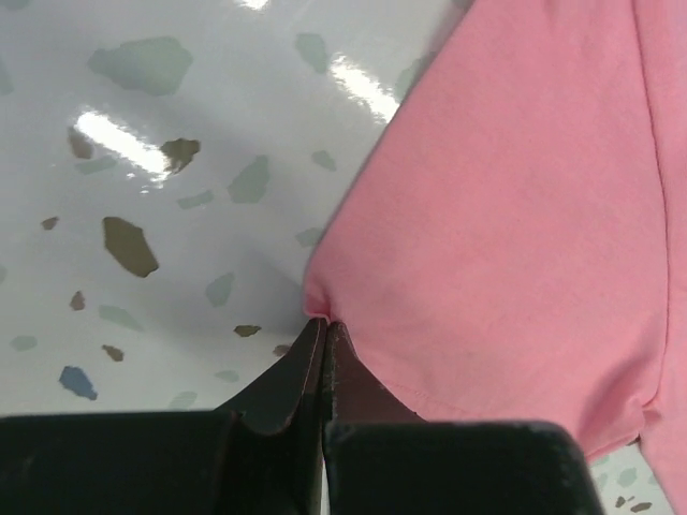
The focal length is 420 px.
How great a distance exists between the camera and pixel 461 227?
14.3 centimetres

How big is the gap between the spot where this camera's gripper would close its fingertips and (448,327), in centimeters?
4.7

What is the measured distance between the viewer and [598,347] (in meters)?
0.178

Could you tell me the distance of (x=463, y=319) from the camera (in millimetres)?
159

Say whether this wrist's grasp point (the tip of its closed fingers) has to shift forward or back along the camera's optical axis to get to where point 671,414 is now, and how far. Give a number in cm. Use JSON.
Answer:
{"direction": "forward", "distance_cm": 5.5}

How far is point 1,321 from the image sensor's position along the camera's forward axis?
130 mm

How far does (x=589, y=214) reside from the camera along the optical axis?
0.150 meters

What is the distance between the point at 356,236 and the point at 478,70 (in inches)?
2.46

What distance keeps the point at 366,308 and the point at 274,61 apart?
8.4 cm

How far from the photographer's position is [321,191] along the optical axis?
0.431ft

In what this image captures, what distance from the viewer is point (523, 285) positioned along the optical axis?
0.158m

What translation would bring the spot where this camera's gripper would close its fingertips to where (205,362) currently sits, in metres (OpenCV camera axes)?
(-0.044, 0.012, 0.001)

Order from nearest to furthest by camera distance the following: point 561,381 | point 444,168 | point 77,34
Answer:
1. point 77,34
2. point 444,168
3. point 561,381

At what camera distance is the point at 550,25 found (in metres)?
0.122

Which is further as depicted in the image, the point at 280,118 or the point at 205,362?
the point at 205,362

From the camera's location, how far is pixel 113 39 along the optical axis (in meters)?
0.105

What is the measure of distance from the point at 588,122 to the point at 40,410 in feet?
0.694

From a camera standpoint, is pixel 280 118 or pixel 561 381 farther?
pixel 561 381

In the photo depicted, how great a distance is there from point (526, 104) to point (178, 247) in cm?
11.8

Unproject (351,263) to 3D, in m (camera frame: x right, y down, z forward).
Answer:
(0.000, 0.001, 0.142)

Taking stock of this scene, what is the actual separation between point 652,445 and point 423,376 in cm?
14.3

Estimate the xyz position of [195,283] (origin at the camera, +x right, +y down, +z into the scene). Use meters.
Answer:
(-0.050, 0.007, 0.136)

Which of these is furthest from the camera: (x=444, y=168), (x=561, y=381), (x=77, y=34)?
(x=561, y=381)

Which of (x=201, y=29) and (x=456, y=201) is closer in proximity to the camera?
(x=201, y=29)

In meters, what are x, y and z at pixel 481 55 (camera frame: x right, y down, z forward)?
(0.039, -0.061, 0.122)

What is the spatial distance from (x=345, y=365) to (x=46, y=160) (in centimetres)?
9.8

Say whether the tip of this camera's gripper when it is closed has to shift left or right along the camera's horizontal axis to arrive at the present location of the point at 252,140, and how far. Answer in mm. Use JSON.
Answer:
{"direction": "left", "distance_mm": 20}
